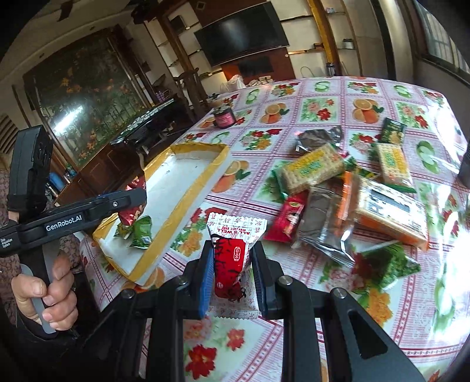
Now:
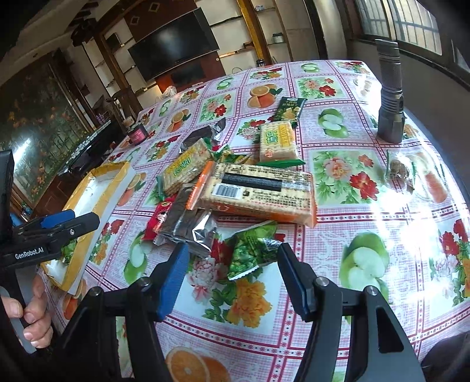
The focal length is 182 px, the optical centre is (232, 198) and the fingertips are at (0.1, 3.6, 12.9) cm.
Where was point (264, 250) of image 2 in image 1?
[405, 266]
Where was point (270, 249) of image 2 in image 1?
[408, 266]
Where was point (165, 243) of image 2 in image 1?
[298, 247]
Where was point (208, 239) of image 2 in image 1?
[350, 250]
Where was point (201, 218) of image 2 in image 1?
[344, 229]
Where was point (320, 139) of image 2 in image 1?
[421, 170]
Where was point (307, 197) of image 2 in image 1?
[424, 225]
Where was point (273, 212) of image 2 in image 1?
[405, 234]
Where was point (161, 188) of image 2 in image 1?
[284, 185]
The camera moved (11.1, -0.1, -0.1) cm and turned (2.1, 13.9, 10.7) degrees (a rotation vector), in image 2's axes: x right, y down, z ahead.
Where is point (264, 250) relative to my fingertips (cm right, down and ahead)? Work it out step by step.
In image 1: (405, 266)
Lens distortion: too large to triangulate
Depth by eye ≈ 12.8 cm
Right of the camera ≈ 2.3 cm
Down from the camera ≈ 3.8 cm
Offset = (right, down, depth) − fingertips = (2.3, 3.8, 12.8) − (0.1, 3.6, 12.9) = (2.2, 0.2, -0.1) cm
Would the fingertips close on that exact spot? maybe
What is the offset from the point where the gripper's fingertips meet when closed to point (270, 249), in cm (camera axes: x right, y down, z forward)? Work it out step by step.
In image 1: (408, 266)
Lens distortion: too large to triangulate
Depth by eye ≈ 12.7 cm
Right of the camera = (x − centre x) × depth / focal length = (270 − 232) × 12.7 / 182 = 2.7 cm
Down from the camera = (y − centre y) × depth / focal length = (249 − 198) × 12.7 / 182 = 3.6 cm
Offset = (right, down, depth) − fingertips = (2.7, 3.6, 12.7) − (0.1, 3.6, 12.9) = (2.6, 0.0, -0.2) cm
Would the fingertips close on that exact spot? maybe
